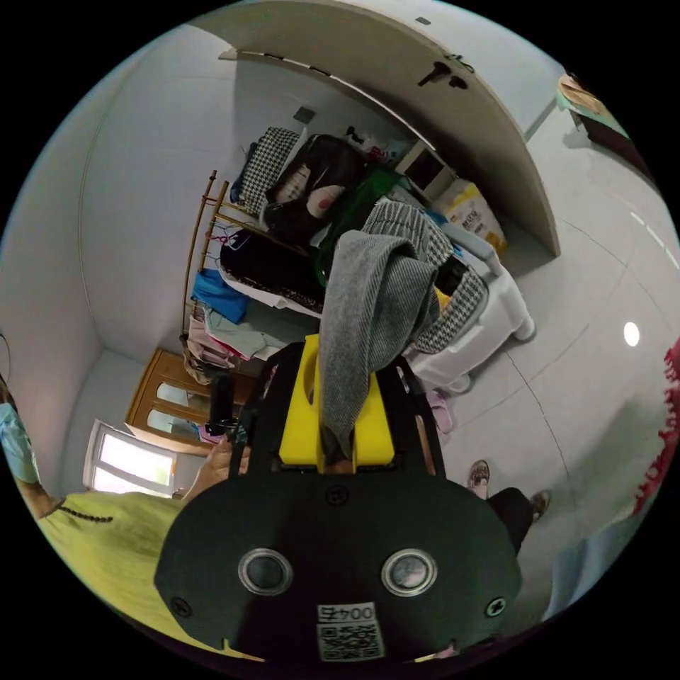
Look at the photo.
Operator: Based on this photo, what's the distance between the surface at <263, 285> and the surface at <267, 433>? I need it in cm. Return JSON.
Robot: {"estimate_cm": 81.7}
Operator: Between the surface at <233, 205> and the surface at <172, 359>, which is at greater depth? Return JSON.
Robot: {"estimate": "surface at <172, 359>"}
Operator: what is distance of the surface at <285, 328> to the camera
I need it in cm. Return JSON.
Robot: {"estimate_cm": 120.3}
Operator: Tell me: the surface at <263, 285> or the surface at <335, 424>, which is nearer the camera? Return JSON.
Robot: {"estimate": "surface at <335, 424>"}
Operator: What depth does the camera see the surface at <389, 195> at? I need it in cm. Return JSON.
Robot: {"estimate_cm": 59.4}
